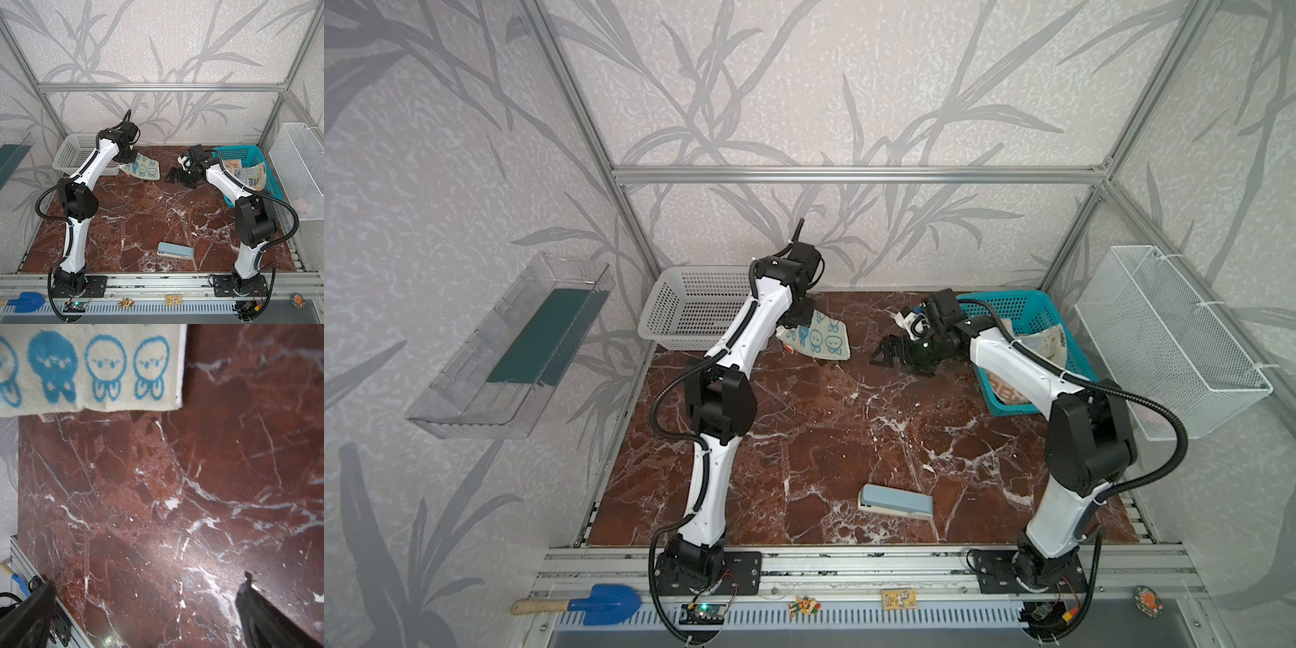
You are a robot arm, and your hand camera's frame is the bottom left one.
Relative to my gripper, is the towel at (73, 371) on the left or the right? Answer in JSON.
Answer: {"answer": "left"}
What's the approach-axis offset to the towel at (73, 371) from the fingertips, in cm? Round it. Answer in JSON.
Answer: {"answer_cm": 18}
